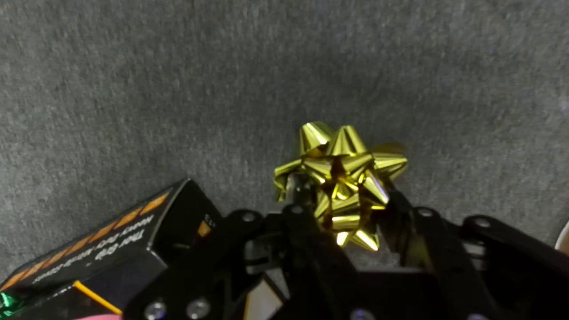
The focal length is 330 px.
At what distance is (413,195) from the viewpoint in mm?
174

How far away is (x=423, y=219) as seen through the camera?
122mm

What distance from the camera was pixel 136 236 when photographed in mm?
134

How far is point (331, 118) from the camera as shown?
0.16m

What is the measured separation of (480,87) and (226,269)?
0.14m

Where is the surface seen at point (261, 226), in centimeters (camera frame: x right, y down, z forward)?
(-0.9, 2.4, 12.0)

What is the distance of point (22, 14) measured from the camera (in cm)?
14.4

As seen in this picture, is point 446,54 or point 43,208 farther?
point 43,208

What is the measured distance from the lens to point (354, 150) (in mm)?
153

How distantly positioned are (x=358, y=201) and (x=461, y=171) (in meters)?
0.06

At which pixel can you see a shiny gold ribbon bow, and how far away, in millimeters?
[342, 178], 154 millimeters

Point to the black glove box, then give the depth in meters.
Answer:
(102, 248), 0.144 meters

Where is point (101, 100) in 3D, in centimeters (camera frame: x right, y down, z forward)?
(-8.9, -3.0, 15.9)

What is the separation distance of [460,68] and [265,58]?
8.8 centimetres

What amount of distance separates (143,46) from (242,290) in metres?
0.11

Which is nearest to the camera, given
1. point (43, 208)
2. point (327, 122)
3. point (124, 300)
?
point (124, 300)

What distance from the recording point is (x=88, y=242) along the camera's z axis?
166 millimetres

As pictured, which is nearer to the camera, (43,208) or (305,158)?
(305,158)

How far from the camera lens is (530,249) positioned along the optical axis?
0.10 m
